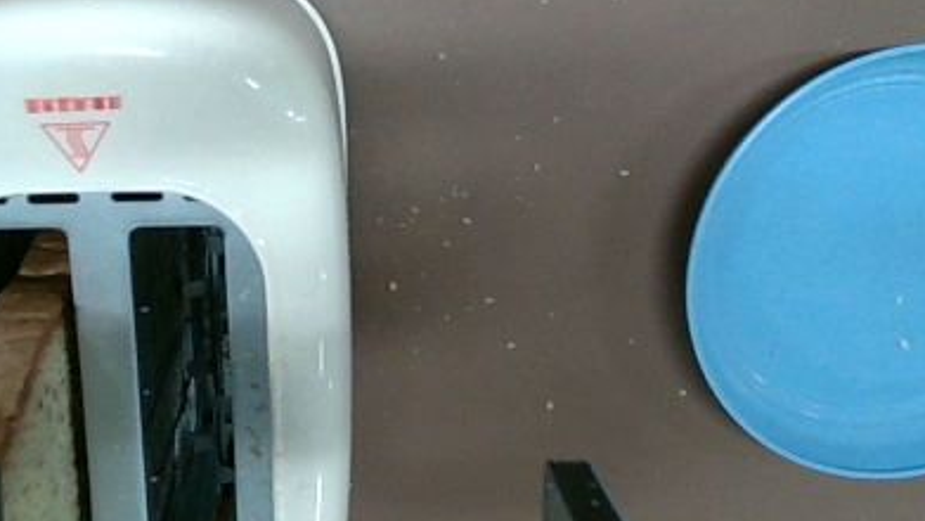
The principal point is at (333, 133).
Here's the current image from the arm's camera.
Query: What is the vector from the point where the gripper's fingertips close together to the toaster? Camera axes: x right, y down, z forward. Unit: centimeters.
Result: -3.8, -6.8, 6.6
